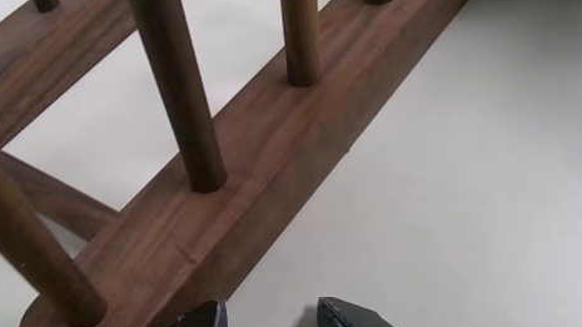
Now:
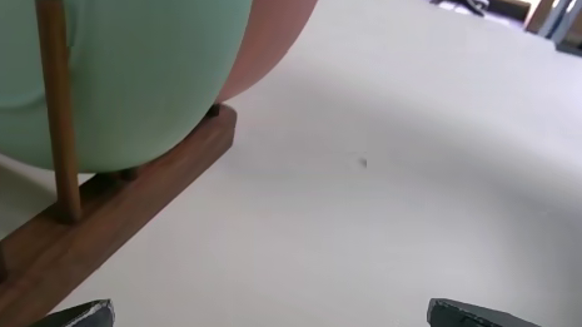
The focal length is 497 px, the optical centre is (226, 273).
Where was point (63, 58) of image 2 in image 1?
out of view
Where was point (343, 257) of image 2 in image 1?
out of view
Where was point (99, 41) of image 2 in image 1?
out of view
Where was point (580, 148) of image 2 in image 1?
out of view
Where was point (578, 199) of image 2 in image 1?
out of view
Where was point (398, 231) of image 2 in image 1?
out of view
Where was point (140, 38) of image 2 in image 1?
out of view
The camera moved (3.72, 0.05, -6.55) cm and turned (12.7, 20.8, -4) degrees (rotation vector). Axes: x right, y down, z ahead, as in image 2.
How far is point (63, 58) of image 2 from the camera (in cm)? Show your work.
Match in image 1: out of view, so can't triangulate
Depth by eye ≈ 15.1 cm
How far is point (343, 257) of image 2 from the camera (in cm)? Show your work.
Match in image 1: out of view, so can't triangulate
Depth by eye ≈ 22.8 cm
